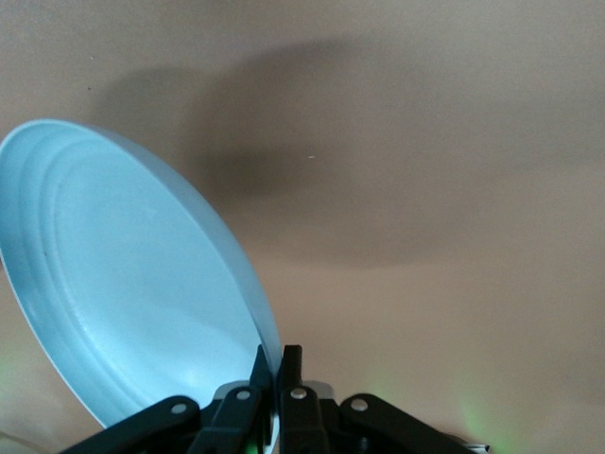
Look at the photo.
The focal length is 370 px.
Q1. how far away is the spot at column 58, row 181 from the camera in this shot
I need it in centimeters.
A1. About 18 centimeters.

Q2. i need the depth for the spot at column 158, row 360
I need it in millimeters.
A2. The camera is 220 millimeters from the spot at column 158, row 360.

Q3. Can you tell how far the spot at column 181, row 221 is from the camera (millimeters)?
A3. Roughly 161 millimeters from the viewpoint.

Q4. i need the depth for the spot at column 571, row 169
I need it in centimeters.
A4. About 28 centimeters.

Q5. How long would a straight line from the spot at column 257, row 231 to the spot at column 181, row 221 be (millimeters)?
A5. Around 185 millimeters.

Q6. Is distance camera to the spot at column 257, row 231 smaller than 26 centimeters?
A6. no

